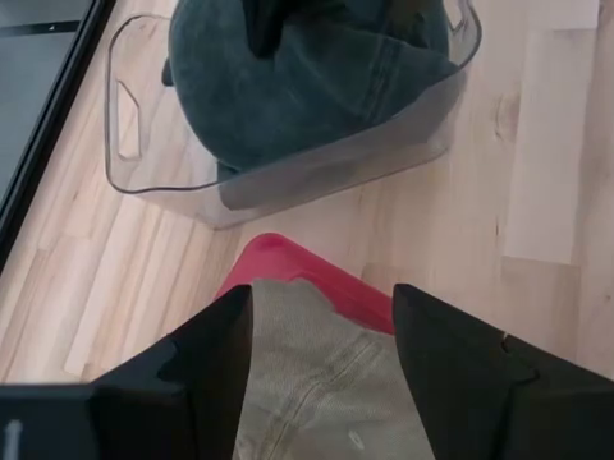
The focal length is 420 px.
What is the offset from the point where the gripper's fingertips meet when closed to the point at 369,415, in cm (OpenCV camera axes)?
(3.0, 8.4, 12.2)

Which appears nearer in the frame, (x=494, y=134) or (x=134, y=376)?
(x=134, y=376)

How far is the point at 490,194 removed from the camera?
1.017 ft

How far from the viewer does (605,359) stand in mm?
258

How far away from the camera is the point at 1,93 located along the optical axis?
6.647ft

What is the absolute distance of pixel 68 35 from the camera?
2039 mm

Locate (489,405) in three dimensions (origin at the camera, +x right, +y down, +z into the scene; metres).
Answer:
(0.028, 0.027, 0.065)

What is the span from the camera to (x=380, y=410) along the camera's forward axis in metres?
0.232

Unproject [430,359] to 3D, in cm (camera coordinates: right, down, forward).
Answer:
(2.5, 2.6, 8.4)

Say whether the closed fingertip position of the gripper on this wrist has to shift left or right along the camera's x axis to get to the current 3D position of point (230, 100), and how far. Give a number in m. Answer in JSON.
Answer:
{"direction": "left", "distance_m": 0.063}

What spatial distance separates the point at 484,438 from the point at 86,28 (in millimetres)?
608

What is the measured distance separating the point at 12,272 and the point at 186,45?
12.08 inches

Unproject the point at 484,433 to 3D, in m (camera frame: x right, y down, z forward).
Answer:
(0.028, 0.032, 0.066)

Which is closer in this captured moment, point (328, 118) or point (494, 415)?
point (494, 415)

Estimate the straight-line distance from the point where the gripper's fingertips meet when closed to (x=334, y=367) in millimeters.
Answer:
141

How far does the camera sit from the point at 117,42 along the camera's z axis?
0.499 metres

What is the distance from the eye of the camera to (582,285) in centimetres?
27.4

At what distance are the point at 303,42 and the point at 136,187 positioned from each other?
0.230 metres

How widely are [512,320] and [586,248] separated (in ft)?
0.225

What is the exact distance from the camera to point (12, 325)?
1.298ft

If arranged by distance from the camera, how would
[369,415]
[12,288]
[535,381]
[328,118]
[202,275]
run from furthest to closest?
[12,288] > [202,275] > [328,118] > [369,415] > [535,381]

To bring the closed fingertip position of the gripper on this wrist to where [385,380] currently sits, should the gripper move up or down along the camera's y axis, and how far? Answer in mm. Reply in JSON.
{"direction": "down", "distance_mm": 65}

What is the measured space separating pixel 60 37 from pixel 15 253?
213.1cm

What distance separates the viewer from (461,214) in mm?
311

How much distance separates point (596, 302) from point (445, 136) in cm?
15.5

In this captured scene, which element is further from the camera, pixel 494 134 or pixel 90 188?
pixel 90 188

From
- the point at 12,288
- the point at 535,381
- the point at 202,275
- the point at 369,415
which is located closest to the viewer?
the point at 535,381
